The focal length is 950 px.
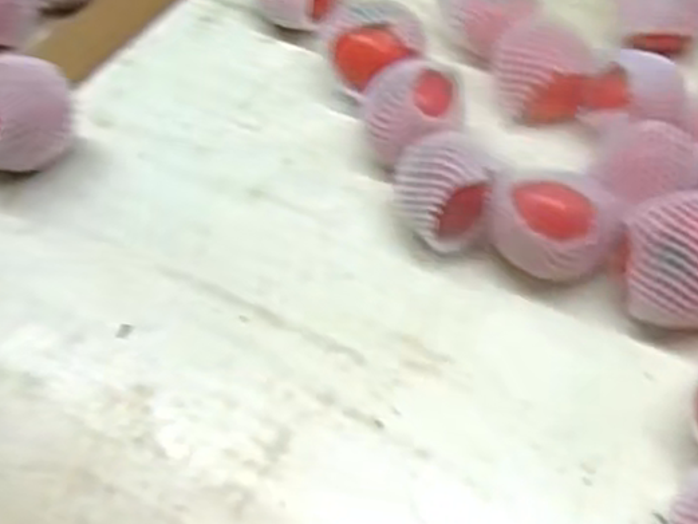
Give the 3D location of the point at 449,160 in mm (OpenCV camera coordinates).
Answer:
(72, -73, 671)

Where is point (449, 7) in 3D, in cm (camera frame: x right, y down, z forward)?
(9.2, -23.2, 84.8)

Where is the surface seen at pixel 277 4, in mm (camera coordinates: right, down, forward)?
(-63, -233, 854)

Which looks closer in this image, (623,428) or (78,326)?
(623,428)

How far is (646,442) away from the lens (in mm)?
603

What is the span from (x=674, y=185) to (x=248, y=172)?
0.34 meters

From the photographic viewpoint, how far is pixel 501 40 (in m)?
0.78

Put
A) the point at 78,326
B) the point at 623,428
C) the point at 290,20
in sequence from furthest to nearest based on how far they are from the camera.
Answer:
1. the point at 290,20
2. the point at 78,326
3. the point at 623,428

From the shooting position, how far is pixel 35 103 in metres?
0.75

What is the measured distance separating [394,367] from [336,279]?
0.09 meters

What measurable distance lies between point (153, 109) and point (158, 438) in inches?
12.34

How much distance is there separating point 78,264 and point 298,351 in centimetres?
18.6

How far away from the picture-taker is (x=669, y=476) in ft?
1.93

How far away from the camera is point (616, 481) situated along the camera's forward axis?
0.59 meters

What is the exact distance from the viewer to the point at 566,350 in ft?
2.15

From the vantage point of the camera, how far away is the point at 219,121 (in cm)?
81.9

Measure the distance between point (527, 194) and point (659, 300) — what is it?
0.377 ft

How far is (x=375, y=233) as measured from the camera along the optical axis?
0.74 metres

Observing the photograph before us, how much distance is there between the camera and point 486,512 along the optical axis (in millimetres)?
598

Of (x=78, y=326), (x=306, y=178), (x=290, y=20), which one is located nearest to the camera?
(x=78, y=326)

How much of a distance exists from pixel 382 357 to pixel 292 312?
0.08 metres

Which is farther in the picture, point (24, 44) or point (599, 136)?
point (24, 44)

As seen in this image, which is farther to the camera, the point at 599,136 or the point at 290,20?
the point at 290,20
